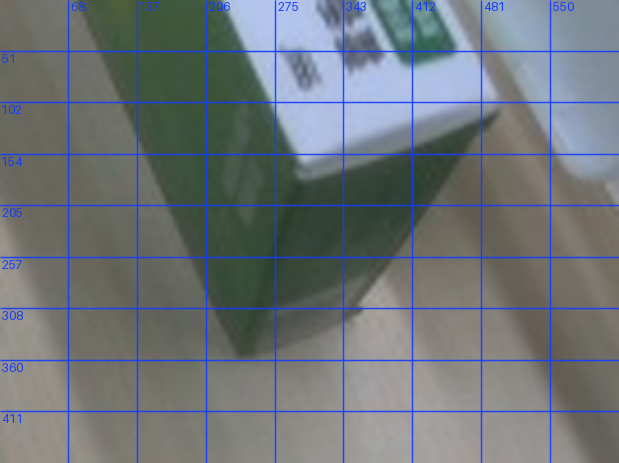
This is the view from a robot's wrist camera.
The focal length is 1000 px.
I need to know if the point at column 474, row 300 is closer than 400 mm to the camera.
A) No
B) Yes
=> B
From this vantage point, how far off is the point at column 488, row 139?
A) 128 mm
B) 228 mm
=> B
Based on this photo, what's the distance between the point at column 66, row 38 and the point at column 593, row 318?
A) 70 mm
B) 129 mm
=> B
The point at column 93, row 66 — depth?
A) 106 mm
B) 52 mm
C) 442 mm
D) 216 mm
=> D
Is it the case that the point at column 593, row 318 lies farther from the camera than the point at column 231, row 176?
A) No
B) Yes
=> B
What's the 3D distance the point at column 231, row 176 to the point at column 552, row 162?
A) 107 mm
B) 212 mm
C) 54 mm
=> A
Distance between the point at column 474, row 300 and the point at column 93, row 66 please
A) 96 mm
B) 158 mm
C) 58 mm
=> A
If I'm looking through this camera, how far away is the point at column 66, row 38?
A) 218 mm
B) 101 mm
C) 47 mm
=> A
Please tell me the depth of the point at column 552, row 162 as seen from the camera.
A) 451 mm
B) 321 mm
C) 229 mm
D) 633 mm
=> C
